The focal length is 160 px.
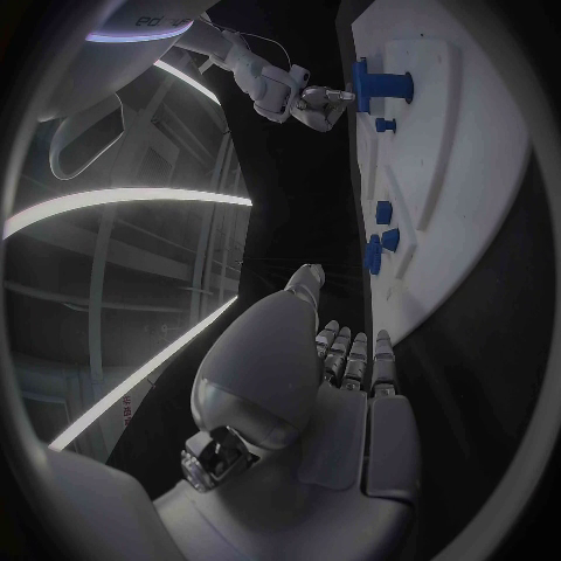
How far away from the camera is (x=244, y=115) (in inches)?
40.90

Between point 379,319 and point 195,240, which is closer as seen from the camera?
point 379,319

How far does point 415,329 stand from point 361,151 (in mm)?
292

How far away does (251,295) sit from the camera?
4.850ft

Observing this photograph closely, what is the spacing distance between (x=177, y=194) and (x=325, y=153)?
1471mm

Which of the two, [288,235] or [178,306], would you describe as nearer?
[288,235]

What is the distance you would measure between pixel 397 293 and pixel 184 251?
2.686 metres

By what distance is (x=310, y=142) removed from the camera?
3.280ft

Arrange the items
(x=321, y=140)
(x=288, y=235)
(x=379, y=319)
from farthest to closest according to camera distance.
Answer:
(x=288, y=235) → (x=321, y=140) → (x=379, y=319)

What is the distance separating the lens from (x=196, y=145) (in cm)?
213.0

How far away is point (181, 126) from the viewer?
1.778 metres

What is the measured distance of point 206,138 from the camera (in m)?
2.257

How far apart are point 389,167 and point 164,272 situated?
8.174 feet

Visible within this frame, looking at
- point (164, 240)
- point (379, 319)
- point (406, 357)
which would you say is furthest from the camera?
point (164, 240)

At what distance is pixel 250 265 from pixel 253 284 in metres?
0.159

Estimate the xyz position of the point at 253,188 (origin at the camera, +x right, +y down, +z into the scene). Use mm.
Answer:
(-308, -763, 1503)

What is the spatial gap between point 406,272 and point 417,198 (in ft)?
0.219

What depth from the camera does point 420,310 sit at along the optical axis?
10.6cm

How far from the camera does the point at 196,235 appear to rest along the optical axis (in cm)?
239.7

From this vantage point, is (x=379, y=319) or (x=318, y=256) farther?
(x=318, y=256)

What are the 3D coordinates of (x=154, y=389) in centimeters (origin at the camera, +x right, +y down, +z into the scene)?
(-81.3, 54.6, 72.9)

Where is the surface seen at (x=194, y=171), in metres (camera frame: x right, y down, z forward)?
(-1.505, -1.509, 2.214)

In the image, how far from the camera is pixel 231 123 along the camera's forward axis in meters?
1.124
